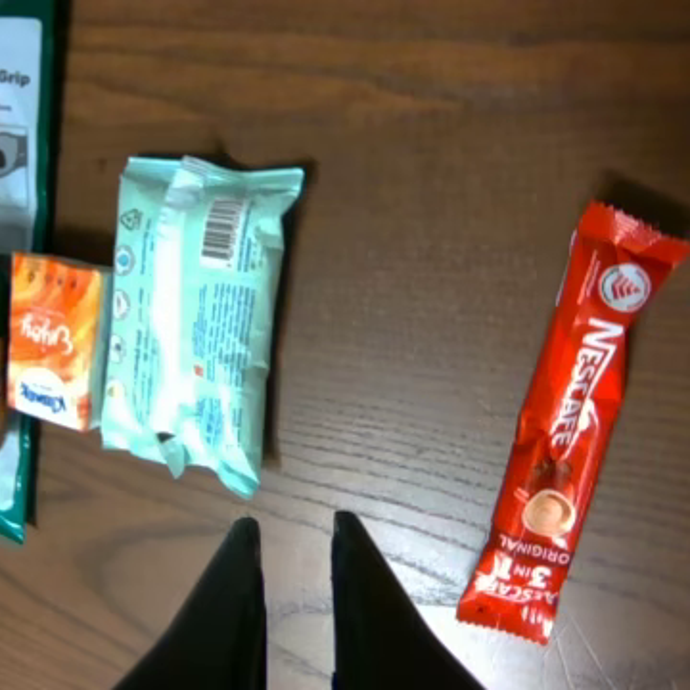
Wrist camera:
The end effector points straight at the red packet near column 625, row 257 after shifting eleven centimetres right and two centimetres up.
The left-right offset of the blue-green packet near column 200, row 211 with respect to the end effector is four centimetres left.
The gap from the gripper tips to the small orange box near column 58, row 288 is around twenty-one centimetres.
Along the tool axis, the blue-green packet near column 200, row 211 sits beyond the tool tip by eighteen centimetres.
